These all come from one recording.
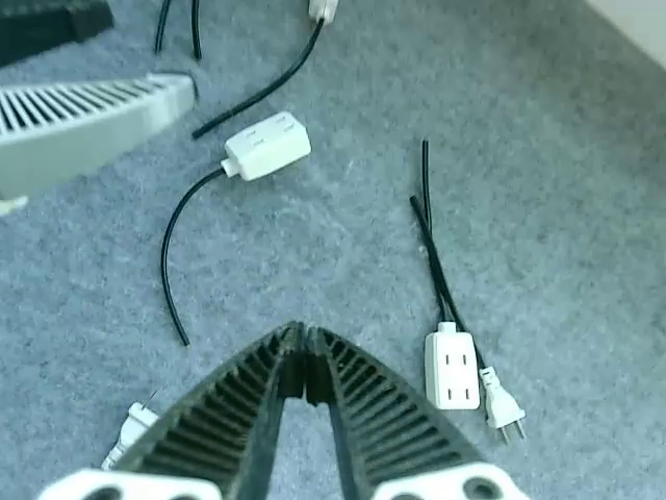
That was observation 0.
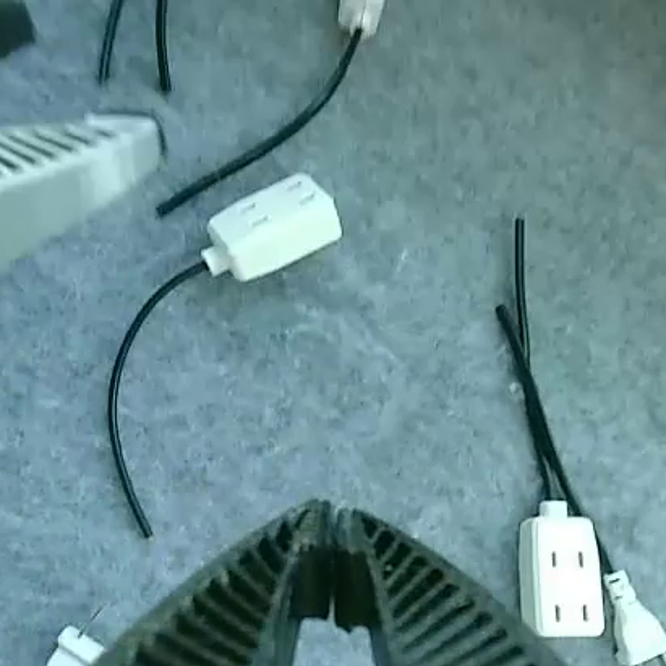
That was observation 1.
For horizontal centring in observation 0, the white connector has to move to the right.
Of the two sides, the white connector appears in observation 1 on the left.
